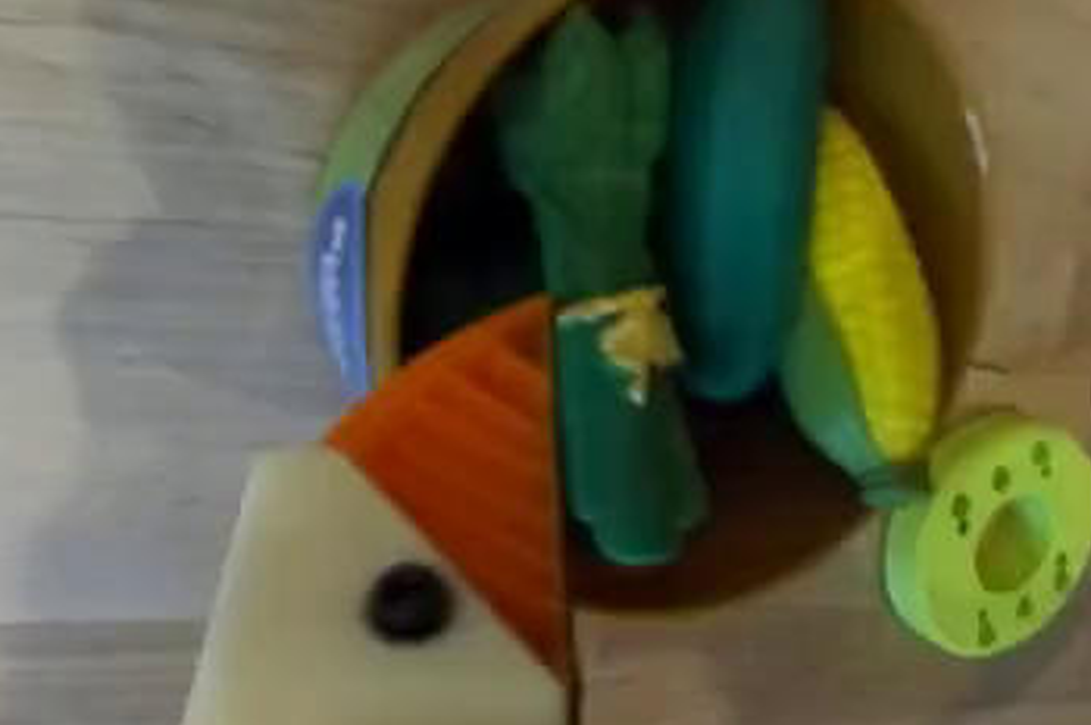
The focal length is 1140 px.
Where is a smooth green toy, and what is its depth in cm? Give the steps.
Pixel: (758, 35)
Edge pixels: (667, 164), (810, 180)
Span in pixels = √((810 - 667)² + (180 - 164)²) = 144 px
Real span ≈ 2.8 cm
Distance from the camera = focal length · real span / span in pixels = 1140 · 2.8 / 144 = 22.2 cm
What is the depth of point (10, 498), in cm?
26.3
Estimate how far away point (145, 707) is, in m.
0.284
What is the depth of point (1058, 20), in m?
0.389
